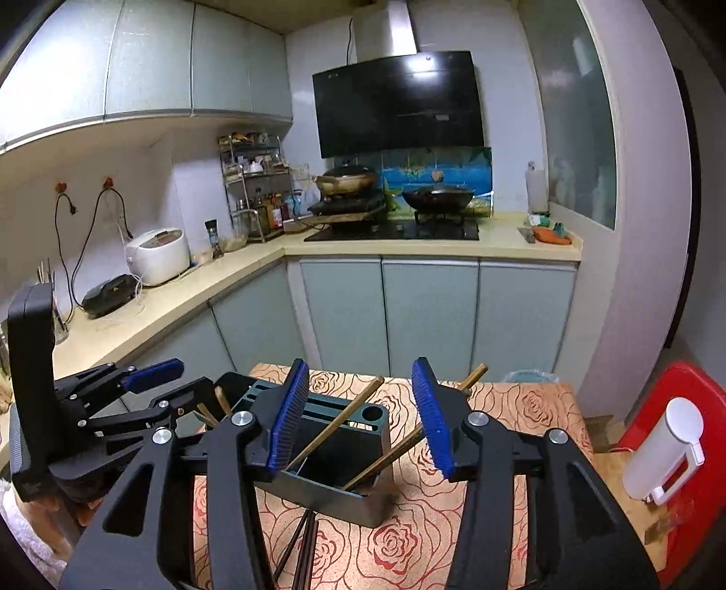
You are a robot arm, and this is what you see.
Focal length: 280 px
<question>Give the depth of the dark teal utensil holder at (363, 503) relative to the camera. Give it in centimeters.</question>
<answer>21.1 cm.</answer>
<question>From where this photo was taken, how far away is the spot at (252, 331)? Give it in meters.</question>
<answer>1.030 m.</answer>
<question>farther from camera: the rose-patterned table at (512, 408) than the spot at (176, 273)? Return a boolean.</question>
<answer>False</answer>
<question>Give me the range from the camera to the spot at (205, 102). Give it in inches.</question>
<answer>33.2 in.</answer>
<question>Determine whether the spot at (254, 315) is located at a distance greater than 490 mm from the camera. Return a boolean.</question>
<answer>True</answer>
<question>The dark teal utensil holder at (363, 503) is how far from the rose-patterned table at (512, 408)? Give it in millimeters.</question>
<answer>307 mm.</answer>
